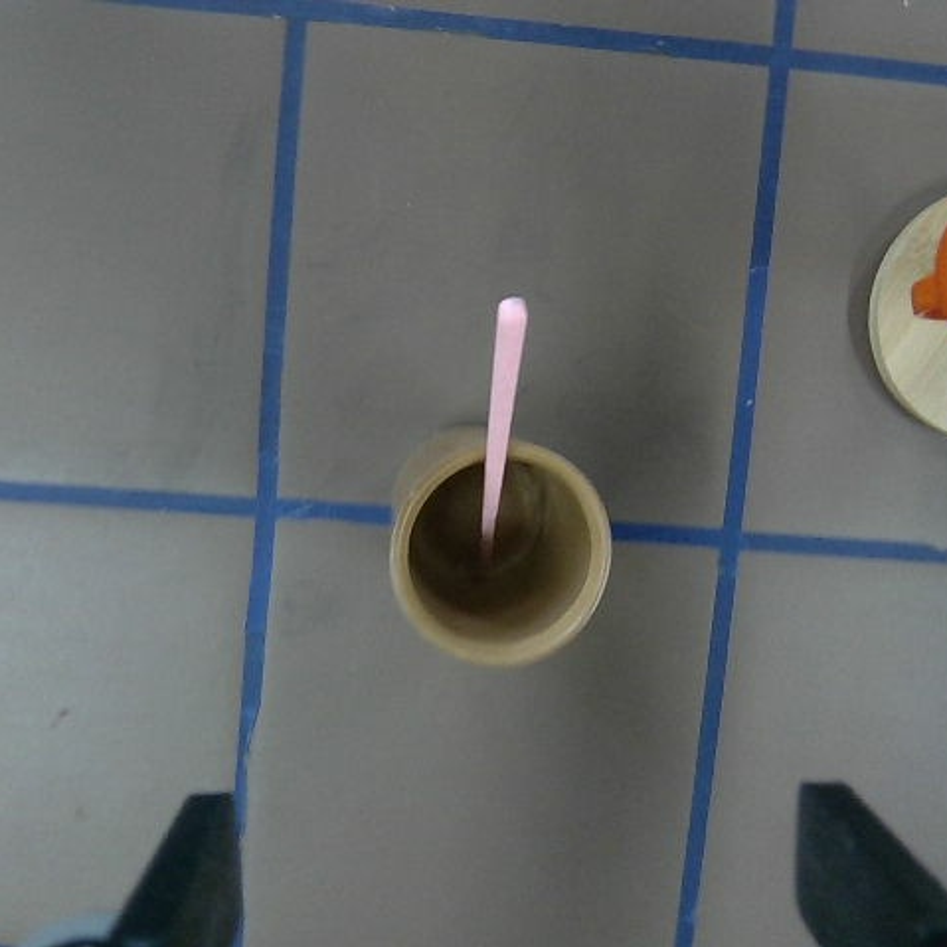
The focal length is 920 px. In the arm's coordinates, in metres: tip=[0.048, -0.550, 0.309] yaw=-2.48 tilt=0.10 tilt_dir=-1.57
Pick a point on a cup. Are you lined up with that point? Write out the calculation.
Cup: pixel (507, 611)
Spot straight below the gripper: (442, 595)
Error right in the picture ≈ 0.027 m
Error up in the picture ≈ -0.009 m
Picture right, in the arm's axes = (cos(yaw), sin(yaw)) = (cos(-2.48), sin(-2.48)) = (-0.789, -0.614)
Picture up, in the arm's axes = (-sin(yaw), cos(yaw)) = (0.614, -0.789)
Move = error right × picture right + error up × picture up = 0.027 × (-0.789, -0.614) + (-0.009) × (0.614, -0.789) = (-0.027, -0.009) m
Goal = tip + move = (0.048, -0.550) + (-0.027, -0.009) = (0.021, -0.559) m
Length of the move = √((-0.027)² + (-0.009)²) = 0.028 m
Lined up (within 0.02 m)? 0.028 ≥ 0.02, so no
